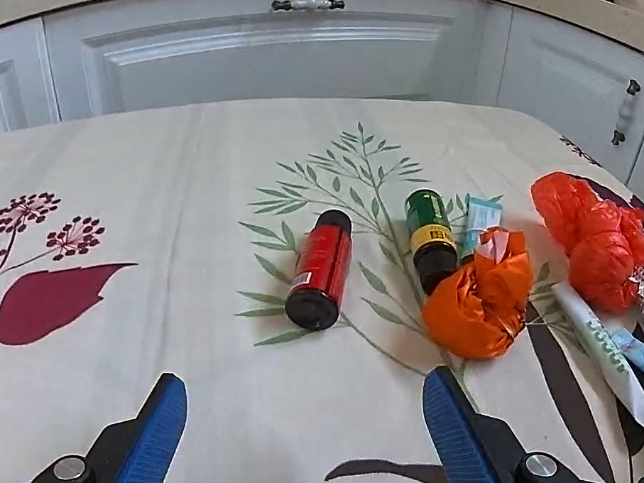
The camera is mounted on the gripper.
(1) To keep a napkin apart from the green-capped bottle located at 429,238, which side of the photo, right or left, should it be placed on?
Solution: Left.
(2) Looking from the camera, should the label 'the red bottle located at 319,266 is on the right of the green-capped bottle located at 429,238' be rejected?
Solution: Yes.
